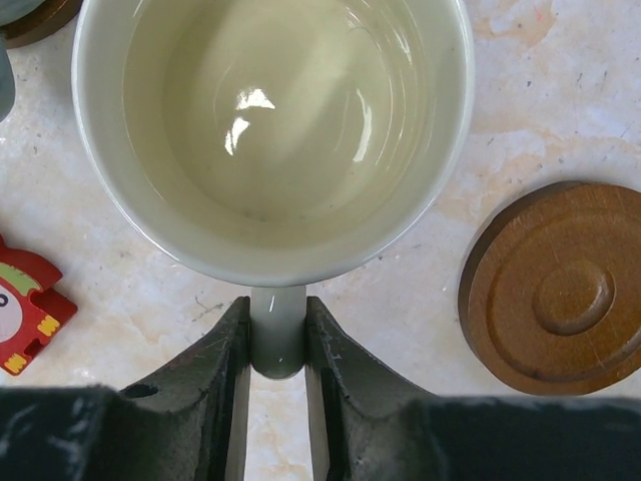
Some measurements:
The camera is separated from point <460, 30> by 4.0 in.
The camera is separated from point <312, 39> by 5.2 in.
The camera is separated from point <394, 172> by 5.0 in.
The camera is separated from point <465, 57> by 4.1 in.
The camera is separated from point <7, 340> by 7.1 in.
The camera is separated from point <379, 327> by 8.6 in.
